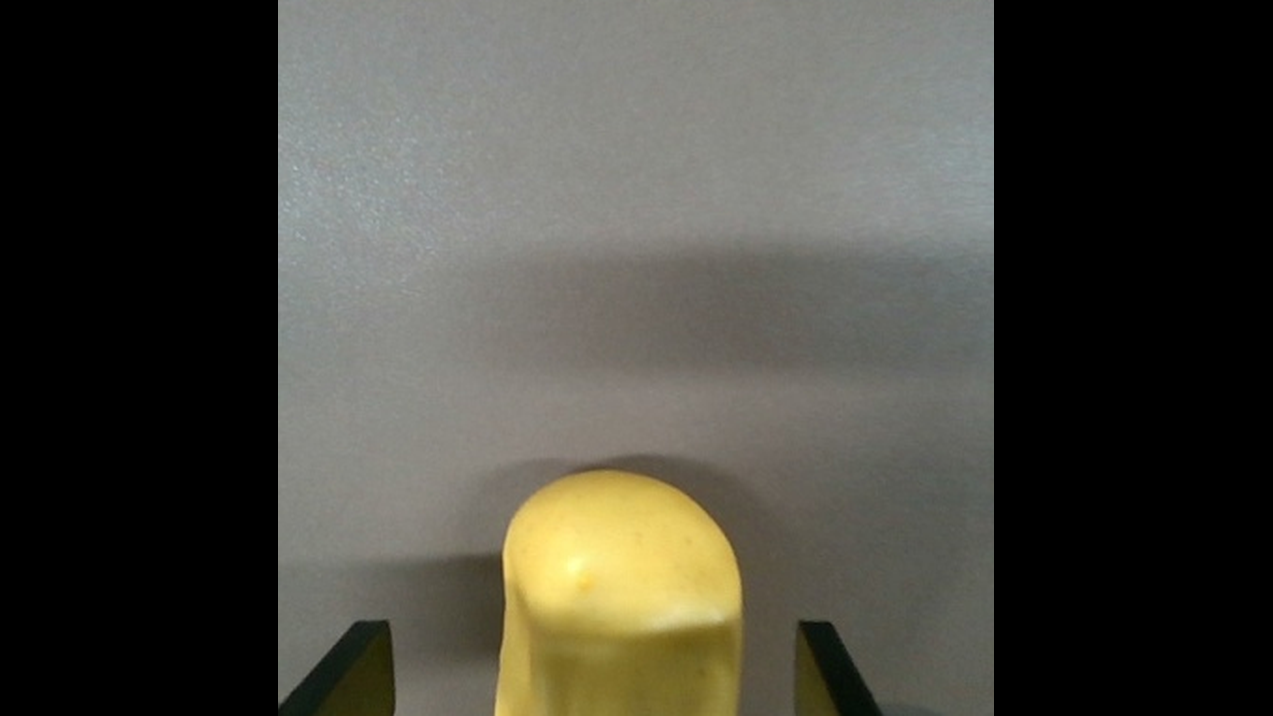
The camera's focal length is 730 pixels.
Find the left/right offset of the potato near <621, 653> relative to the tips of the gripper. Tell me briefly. For the potato near <621, 653>: 0.6 centimetres to the right.
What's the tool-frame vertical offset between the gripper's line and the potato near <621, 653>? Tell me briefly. Around 1.2 centimetres up, I think.
